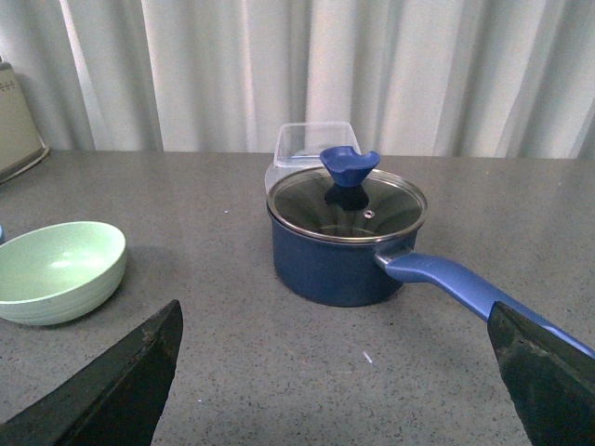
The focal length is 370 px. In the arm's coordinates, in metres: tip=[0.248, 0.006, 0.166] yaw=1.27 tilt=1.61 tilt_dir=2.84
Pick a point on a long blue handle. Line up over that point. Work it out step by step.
Long blue handle: pixel (479, 301)
Spot straight below the gripper: below the image
Gap right in the image ≈ 0.108 m
Gap up in the image ≈ 0.113 m
Image right, in the arm's axes = (cos(yaw), sin(yaw)) = (cos(1.27), sin(1.27)) = (0.296, 0.955)
Image up, in the arm's axes = (-sin(yaw), cos(yaw)) = (-0.955, 0.296)
Move = gap right × image right + gap up × image up = 0.108 × (0.296, 0.955) + 0.113 × (-0.955, 0.296) = (-0.076, 0.137) m
Target = tip + move = (0.248, 0.006) + (-0.076, 0.137) = (0.172, 0.143) m
Length of the move = √((-0.076)² + 0.137²) = 0.157 m
Lined up before the move (within 0.02 m)? 0.157 ≥ 0.02, so no
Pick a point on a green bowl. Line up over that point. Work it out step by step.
Green bowl: pixel (59, 270)
Spot straight below the gripper: below the image
Gap right in the image ≈ -0.277 m
Gap up in the image ≈ 0.258 m
Image right, in the arm's axes = (cos(yaw), sin(yaw)) = (cos(1.27), sin(1.27)) = (0.296, 0.955)
Image up, in the arm's axes = (-sin(yaw), cos(yaw)) = (-0.955, 0.296)
Move = gap right × image right + gap up × image up = -0.277 × (0.296, 0.955) + 0.258 × (-0.955, 0.296) = (-0.328, -0.188) m
Target = tip + move = (0.248, 0.006) + (-0.328, -0.188) = (-0.080, -0.182) m
Length of the move = √((-0.328)² + (-0.188)²) = 0.378 m
Lined up before the move (within 0.02 m)? 0.378 ≥ 0.02, so no
